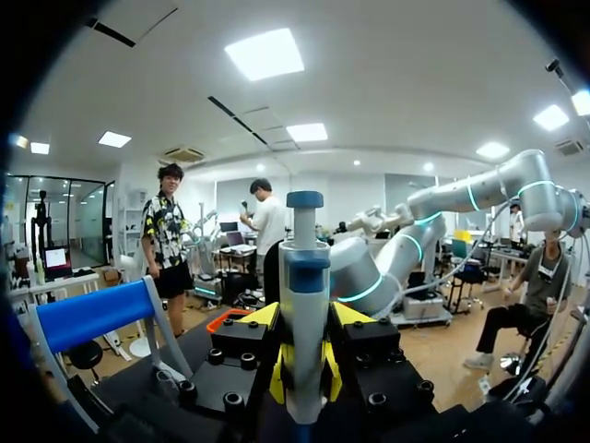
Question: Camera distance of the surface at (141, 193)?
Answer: Seen from the camera, the surface at (141, 193) lies at a depth of 336.0 centimetres.

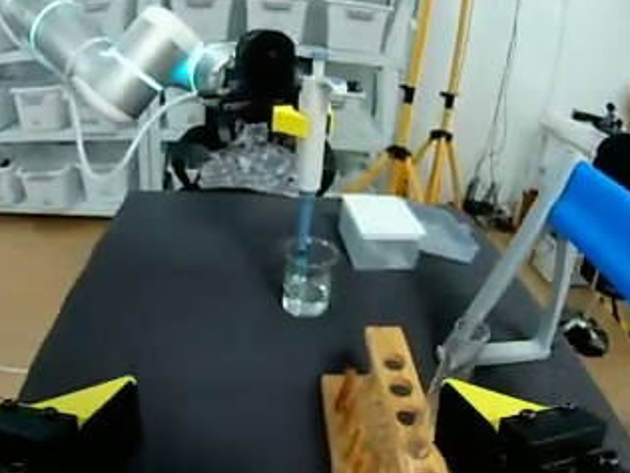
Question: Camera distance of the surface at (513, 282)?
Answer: Seen from the camera, the surface at (513, 282) lies at a depth of 63.7 centimetres.

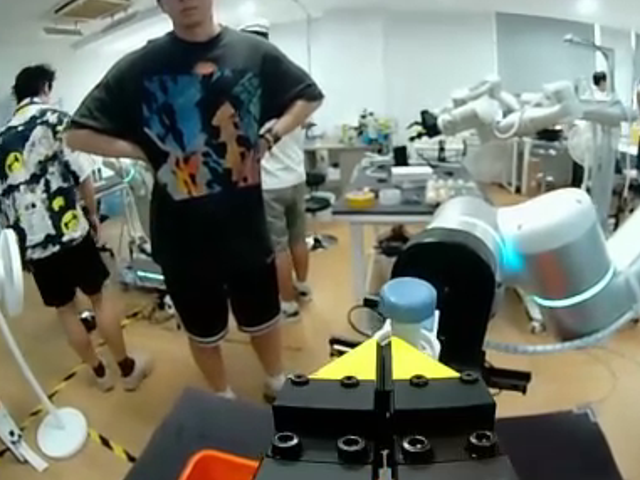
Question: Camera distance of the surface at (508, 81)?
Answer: Seen from the camera, the surface at (508, 81) lies at a depth of 402.2 centimetres.

